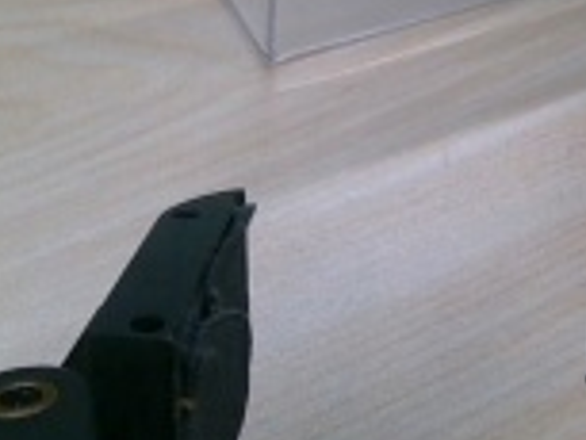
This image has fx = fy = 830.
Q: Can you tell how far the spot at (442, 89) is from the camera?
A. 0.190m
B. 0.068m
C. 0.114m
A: A
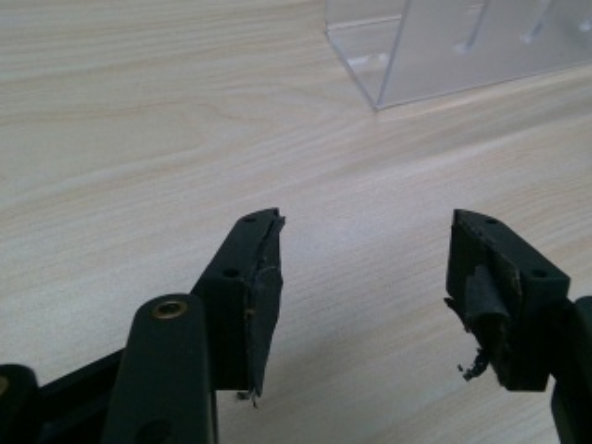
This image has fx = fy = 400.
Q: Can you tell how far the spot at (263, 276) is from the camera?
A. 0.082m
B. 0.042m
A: A
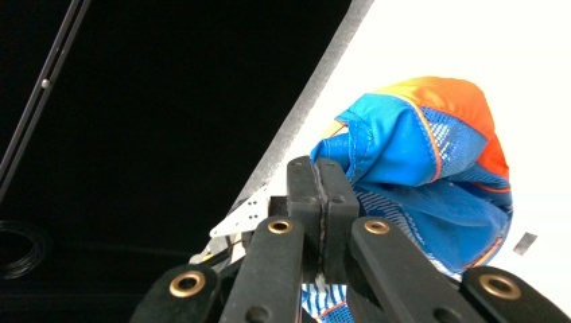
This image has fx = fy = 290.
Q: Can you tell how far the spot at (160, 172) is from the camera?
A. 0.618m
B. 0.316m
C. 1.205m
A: C
